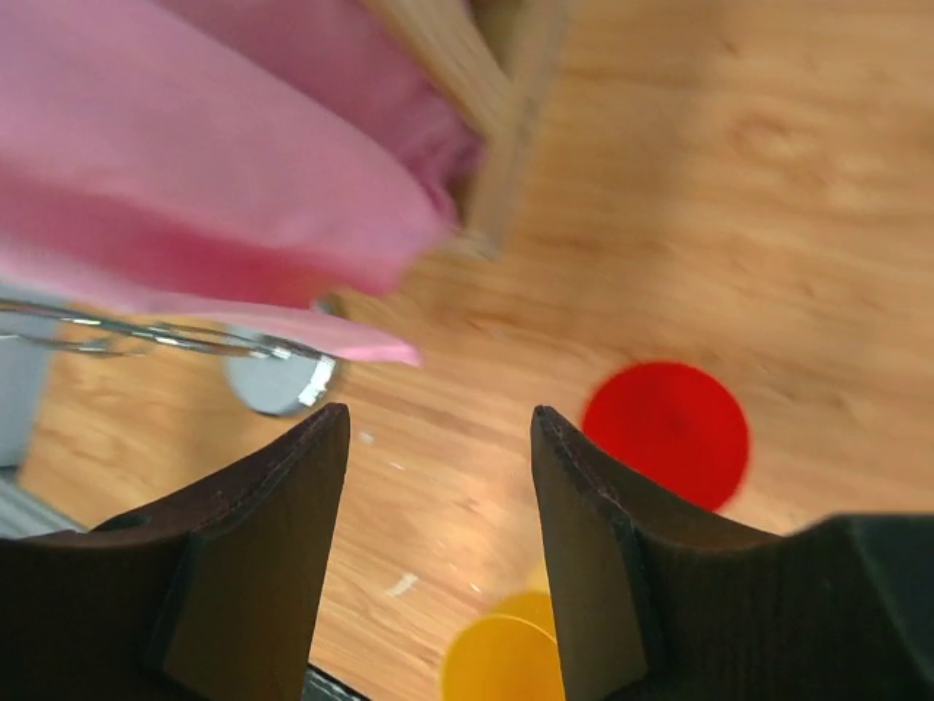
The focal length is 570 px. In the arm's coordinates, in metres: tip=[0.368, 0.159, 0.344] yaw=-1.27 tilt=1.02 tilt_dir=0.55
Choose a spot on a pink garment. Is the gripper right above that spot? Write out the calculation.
Pink garment: at (219, 159)
Spot straight below the gripper: (606, 411)
Offset right in the picture ≈ -0.115 m
Offset up in the picture ≈ 0.105 m
Picture right, in the arm's axes = (cos(yaw), sin(yaw)) = (cos(-1.27), sin(-1.27)) = (0.296, -0.955)
Picture up, in the arm's axes = (-sin(yaw), cos(yaw)) = (0.955, 0.296)
Move = offset right × picture right + offset up × picture up = -0.115 × (0.296, -0.955) + 0.105 × (0.955, 0.296) = (0.066, 0.141) m
Target = tip + move = (0.368, 0.159) + (0.066, 0.141) = (0.434, 0.300) m
Distance to move = √(0.066² + 0.141²) = 0.156 m
Lined up (within 0.02 m)? 0.156 ≥ 0.02, so no
